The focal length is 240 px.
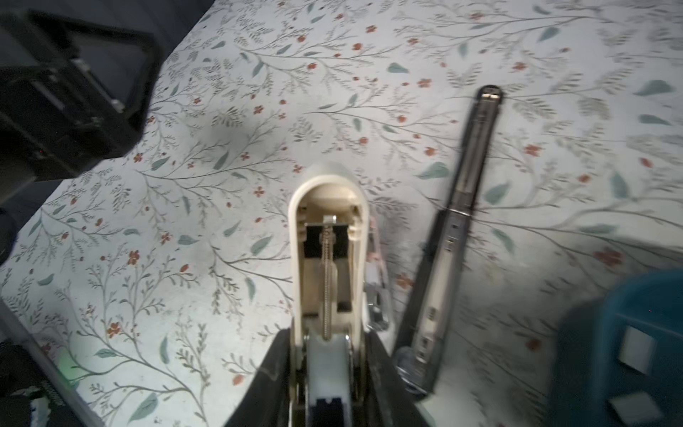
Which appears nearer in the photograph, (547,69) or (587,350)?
(587,350)

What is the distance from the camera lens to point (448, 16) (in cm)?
34.8

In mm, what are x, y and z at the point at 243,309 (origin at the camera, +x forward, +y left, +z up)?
(246, 88, -98)

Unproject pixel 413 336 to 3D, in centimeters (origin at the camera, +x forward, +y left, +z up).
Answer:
(17.9, -6.4, -9.1)

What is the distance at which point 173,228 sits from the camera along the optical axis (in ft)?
1.013

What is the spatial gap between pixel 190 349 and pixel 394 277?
0.705 ft

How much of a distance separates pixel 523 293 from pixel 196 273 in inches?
12.69

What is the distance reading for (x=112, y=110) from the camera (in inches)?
5.30

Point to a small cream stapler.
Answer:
(329, 237)

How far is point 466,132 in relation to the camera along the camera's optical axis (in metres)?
0.241

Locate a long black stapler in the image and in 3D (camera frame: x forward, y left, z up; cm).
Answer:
[461,206], at (21.1, -11.8, 0.1)

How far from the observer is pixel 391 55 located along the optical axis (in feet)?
1.129

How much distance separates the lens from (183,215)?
0.314m

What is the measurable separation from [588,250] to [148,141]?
562mm

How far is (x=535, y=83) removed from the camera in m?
0.273

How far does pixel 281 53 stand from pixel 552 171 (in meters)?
0.404

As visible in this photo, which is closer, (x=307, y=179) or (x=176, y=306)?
(x=307, y=179)

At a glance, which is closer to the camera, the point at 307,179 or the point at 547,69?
the point at 307,179

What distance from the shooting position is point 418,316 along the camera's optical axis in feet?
0.603
